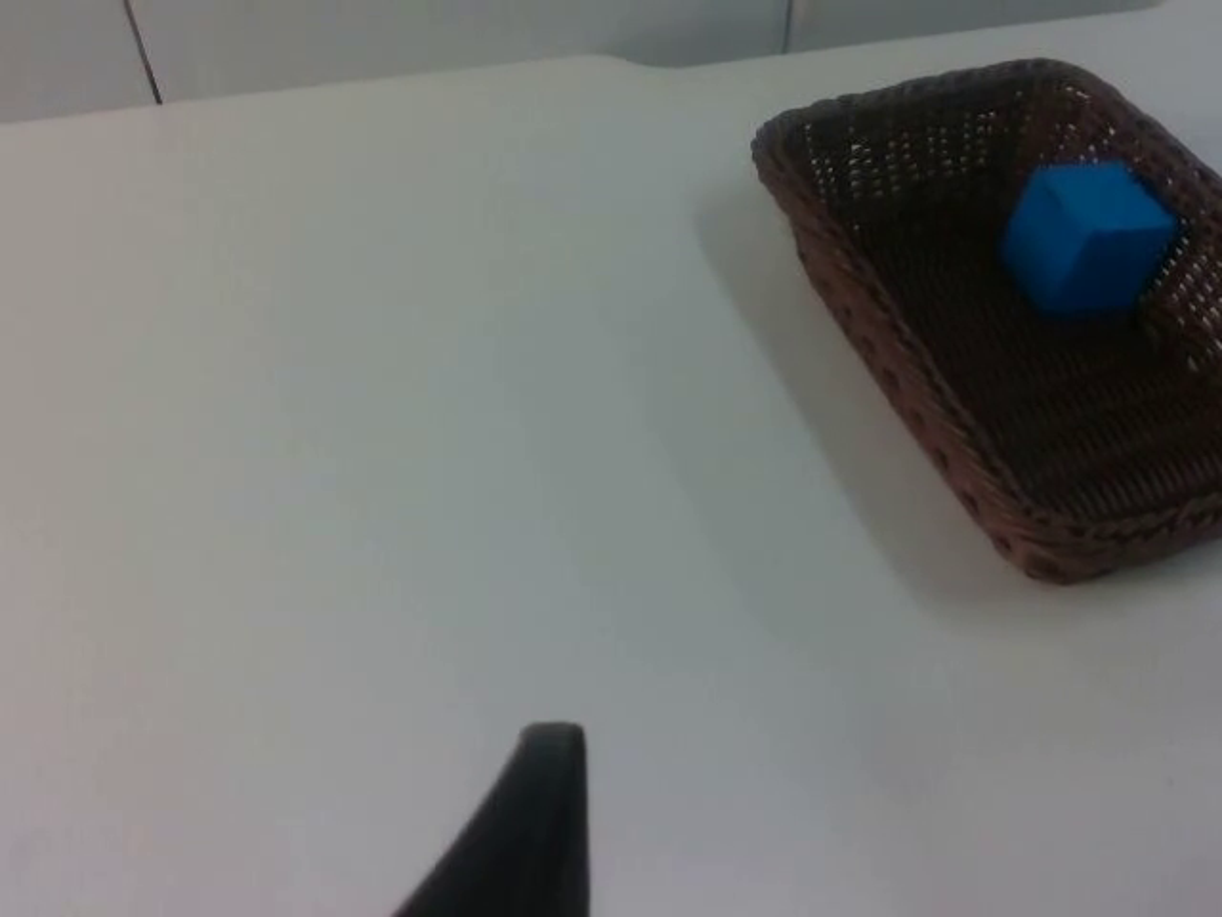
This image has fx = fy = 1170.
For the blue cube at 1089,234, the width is 2.8 inches.
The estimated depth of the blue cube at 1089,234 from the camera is 20.8 inches.
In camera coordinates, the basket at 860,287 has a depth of 19.8 inches.
